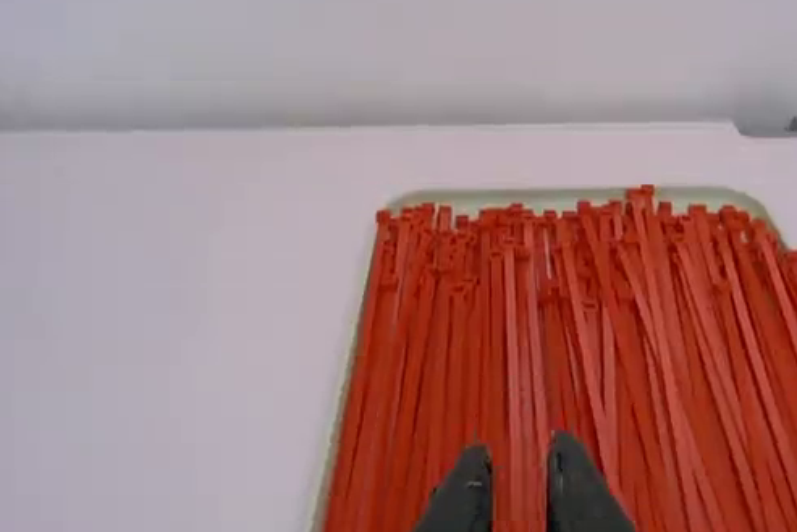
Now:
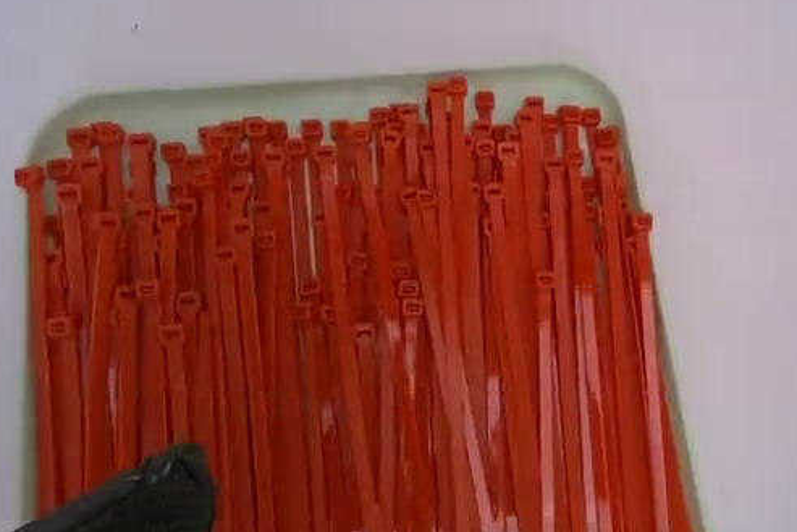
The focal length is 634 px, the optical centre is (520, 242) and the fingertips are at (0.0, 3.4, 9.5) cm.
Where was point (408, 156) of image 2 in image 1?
[616, 225]
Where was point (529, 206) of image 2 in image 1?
[705, 251]
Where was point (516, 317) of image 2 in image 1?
[704, 304]
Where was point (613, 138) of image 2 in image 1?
[761, 223]
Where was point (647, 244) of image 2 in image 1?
out of view
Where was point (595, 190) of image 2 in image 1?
[752, 248]
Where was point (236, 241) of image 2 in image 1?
[504, 247]
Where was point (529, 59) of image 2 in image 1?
[693, 185]
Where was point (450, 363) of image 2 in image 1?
[656, 324]
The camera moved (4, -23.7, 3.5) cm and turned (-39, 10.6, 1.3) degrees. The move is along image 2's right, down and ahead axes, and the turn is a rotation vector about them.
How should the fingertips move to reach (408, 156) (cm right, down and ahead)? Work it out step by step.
Same point in image 1: (616, 225)
Lens distortion: small
With the camera's turn undone = (616, 225) rotated by (39, -10.6, -1.3) degrees = (497, -299)
Parallax in y = -299 − 156 = -455 px
Pixels from centre = -299 − 242 = -541 px
Depth = (focal length × move down − pixels from centre × move ahead) / parallax = (634 × (-23.7) − (-541) × 3.5) / (-455) = (-15025.8 − (-1893.5)) / (-455) = -13132.3 / (-455) = 28.9 cm
Right of the camera = (x − centre x) × depth / focal length = (408 − 520) × 28.9 / 634 = -5.1 cm
Down from the camera = (y − centre y) × depth / focal length = (156 − 242) × 28.9 / 634 = -3.9 cm
From the fingertips = (right, down, depth) − fingertips = (-5.1, -3.9, 28.9) − (0.0, 3.4, 9.5) = (-5.1, -7.3, 19.4) cm
If I closed now, would that point be between the fingertips? no
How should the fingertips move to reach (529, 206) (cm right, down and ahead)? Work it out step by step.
Same point in image 1: (705, 251)
Lens distortion: small
With the camera's turn undone = (705, 251) rotated by (39, -10.6, -1.3) degrees = (604, -251)
Parallax in y = -251 − 206 = -457 px
Pixels from centre = -251 − 242 = -493 px
Depth = (focal length × move down − pixels from centre × move ahead) / parallax = (634 × (-23.7) − (-493) × 3.5) / (-457) = (-15025.8 − (-1725.5)) / (-457) = -13300.3 / (-457) = 29.1 cm
Right of the camera = (x − centre x) × depth / focal length = (529 − 520) × 29.1 / 634 = 0.4 cm
Down from the camera = (y − centre y) × depth / focal length = (206 − 242) × 29.1 / 634 = -1.7 cm
From the fingertips = (right, down, depth) − fingertips = (0.4, -1.7, 29.1) − (0.0, 3.4, 9.5) = (0.4, -5.1, 19.6) cm
If I closed now, would that point be between the fingertips? no
